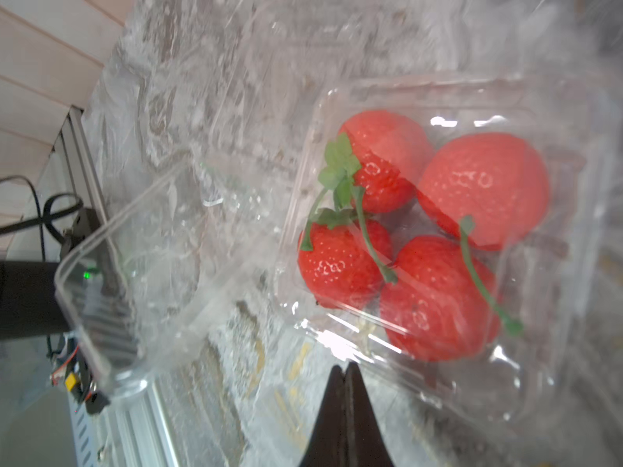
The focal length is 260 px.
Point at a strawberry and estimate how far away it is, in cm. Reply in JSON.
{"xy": [484, 179], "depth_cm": 8.9}
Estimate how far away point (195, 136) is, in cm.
22.0
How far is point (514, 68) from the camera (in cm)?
11.0
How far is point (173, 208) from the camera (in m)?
0.221
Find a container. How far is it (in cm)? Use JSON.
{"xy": [498, 383], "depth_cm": 9.7}
